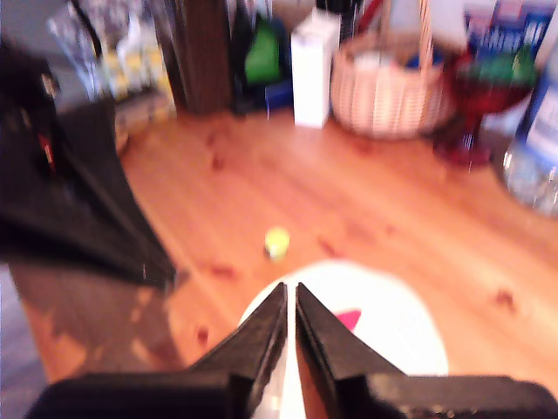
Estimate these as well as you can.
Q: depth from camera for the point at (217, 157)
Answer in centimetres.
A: Around 65.6 centimetres.
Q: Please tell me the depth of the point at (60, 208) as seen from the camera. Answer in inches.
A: Around 5.9 inches.
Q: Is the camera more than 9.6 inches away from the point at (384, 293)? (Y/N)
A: Y.
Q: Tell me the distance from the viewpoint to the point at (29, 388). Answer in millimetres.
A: Around 385 millimetres.
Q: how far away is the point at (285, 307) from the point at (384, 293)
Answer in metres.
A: Around 0.348 metres.
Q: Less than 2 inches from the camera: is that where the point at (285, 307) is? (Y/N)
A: N.
